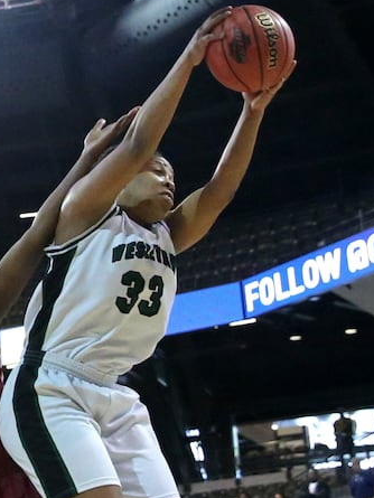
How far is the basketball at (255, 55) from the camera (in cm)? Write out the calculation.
Edges: (205, 52), (295, 52)
Actual size ≈ 27.8 cm
Size in pixels = 295 - 205 = 90 px
Focal length ≈ 1190 px
Distance = focal length × actual size / size in pixels = 1190 × 27.8 / 90 = 367.6 cm
